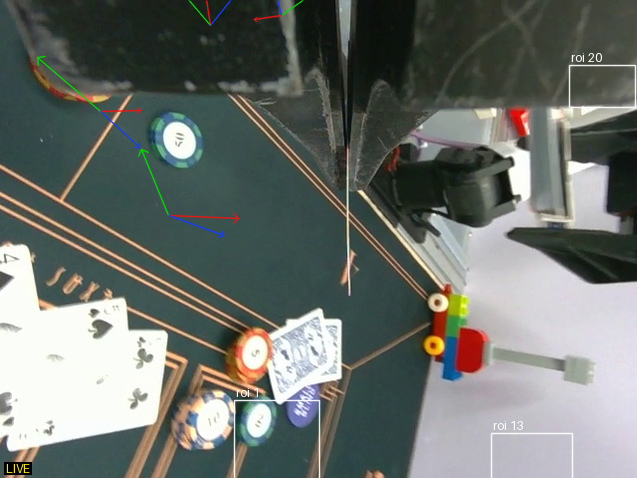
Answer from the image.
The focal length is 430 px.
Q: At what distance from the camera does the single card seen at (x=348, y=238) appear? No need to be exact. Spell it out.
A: fifty centimetres
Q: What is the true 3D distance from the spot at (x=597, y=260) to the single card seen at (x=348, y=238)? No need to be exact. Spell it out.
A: twenty-seven centimetres
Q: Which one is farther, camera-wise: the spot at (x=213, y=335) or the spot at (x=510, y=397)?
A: the spot at (x=510, y=397)
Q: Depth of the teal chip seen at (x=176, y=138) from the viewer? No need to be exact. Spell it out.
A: thirty-two centimetres
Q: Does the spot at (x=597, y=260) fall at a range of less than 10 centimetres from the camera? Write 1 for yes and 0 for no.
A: 0
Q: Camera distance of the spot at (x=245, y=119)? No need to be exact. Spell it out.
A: thirty-eight centimetres
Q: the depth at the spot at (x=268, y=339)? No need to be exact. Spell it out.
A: thirty-seven centimetres
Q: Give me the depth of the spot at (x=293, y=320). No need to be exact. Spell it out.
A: forty-two centimetres
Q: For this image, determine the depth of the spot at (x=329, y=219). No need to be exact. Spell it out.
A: forty-seven centimetres
